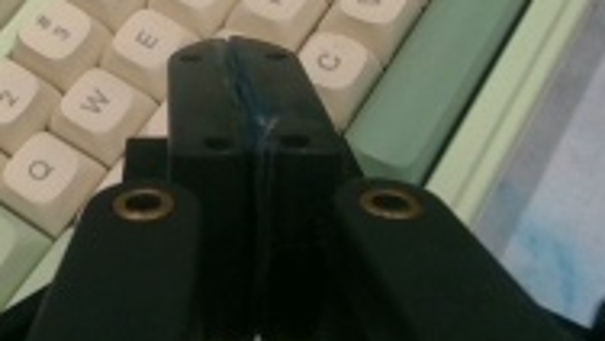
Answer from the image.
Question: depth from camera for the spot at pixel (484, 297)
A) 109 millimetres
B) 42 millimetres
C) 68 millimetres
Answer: C)

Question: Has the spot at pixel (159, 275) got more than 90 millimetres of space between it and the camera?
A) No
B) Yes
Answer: A)

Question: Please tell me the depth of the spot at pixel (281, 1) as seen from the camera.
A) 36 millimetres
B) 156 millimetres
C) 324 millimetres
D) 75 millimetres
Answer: B)

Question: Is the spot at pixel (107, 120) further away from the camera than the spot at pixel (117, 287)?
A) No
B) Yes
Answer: B)

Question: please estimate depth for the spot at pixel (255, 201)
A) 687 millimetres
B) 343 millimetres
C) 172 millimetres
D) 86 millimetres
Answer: D)

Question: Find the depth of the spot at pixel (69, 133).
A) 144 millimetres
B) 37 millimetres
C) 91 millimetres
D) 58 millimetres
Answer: A)

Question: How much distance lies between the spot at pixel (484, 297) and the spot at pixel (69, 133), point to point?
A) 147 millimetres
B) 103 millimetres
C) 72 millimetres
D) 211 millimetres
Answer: B)

